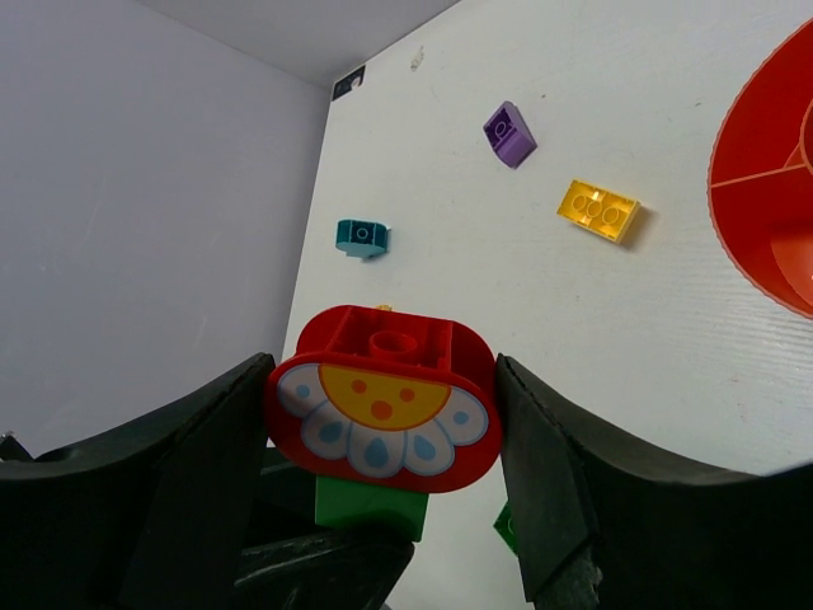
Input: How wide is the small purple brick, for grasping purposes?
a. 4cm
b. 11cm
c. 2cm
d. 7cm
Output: a
